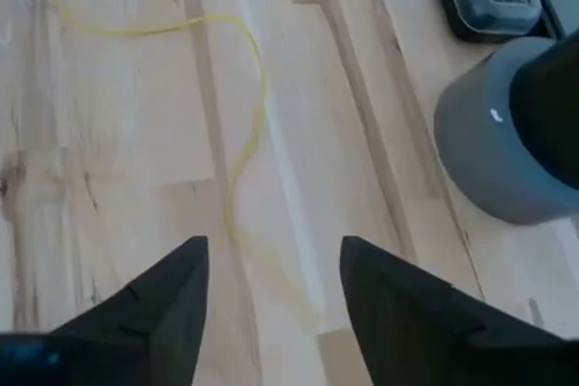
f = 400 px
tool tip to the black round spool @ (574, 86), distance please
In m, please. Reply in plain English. The black round spool @ (574, 86) sits 0.234 m from the gripper's fingertips.
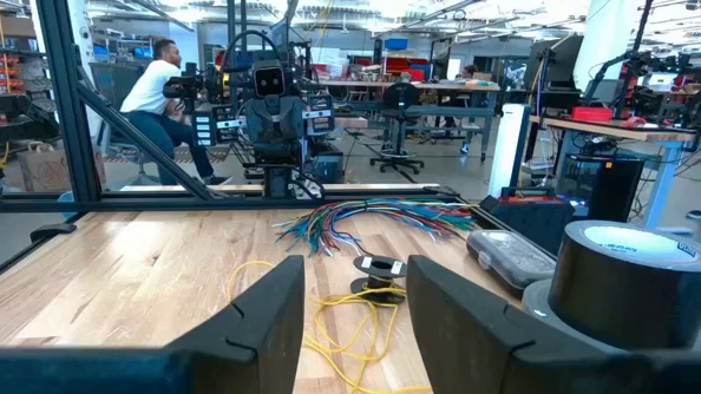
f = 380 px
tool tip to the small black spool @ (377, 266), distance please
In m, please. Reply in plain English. The small black spool @ (377, 266) sits 0.351 m from the gripper's fingertips.
